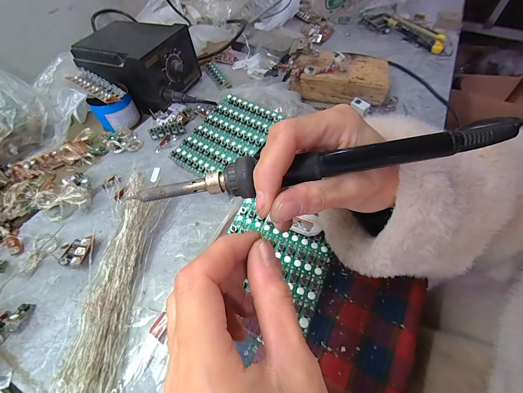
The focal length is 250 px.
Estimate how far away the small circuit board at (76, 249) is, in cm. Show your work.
Edges: (58, 261), (94, 240)
True size ≈ 4.3 cm
Apparent size = √((94 − 58)² + (261 − 240)²) = 42 px
Depth = focal length × true size / apparent size = 250 × 4.3 / 42 = 25.6 cm
